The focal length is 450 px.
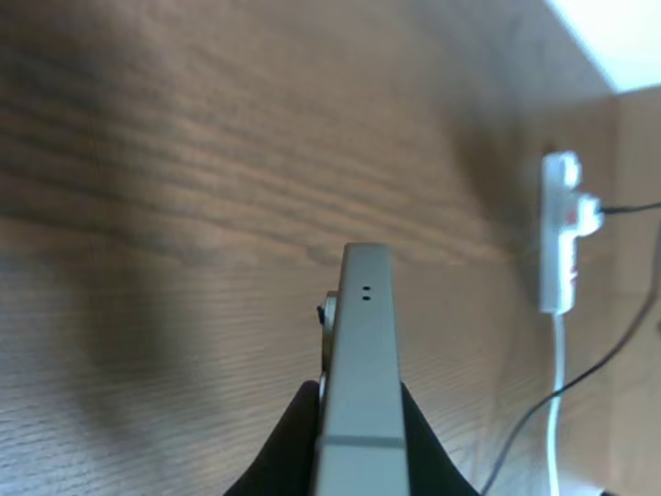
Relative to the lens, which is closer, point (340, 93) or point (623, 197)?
point (340, 93)

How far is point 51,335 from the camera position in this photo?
0.178 meters

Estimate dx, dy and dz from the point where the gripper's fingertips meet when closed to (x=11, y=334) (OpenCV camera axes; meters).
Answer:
(-0.121, -0.002, 0.074)

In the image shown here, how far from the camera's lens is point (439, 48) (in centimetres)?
38.2

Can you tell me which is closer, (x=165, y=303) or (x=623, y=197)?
(x=165, y=303)

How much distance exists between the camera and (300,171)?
0.269m

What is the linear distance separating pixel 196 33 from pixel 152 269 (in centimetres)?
11.5

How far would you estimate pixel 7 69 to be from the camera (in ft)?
0.548

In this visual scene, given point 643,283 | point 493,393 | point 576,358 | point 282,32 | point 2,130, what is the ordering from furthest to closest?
point 643,283
point 576,358
point 493,393
point 282,32
point 2,130

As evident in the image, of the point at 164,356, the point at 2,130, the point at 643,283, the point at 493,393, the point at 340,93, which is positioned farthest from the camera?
the point at 643,283

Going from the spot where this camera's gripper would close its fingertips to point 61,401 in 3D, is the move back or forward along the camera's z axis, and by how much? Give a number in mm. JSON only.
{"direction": "forward", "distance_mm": 85}

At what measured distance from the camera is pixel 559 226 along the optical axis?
1.782 ft

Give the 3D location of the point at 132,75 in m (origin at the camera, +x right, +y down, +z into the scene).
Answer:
(-0.086, -0.075, 0.198)

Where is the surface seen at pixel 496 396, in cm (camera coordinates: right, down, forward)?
(18.1, 16.1, 47.6)

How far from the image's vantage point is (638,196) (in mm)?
840

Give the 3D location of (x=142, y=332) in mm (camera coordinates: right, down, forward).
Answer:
(-83, 38, 203)

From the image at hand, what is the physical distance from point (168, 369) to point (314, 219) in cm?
11.9

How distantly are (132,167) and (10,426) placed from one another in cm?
10.9

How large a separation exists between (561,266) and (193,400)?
0.491m

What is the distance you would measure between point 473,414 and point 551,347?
0.784ft

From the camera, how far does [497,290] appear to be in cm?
47.5

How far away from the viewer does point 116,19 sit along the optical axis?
19.3 cm

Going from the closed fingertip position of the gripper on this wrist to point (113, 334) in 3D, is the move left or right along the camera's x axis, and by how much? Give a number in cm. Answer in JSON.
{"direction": "left", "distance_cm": 9.6}

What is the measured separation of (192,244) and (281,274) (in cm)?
5.8

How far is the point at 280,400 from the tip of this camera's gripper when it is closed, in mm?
177

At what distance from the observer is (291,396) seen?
10.50 inches

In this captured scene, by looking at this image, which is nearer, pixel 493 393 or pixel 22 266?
pixel 22 266
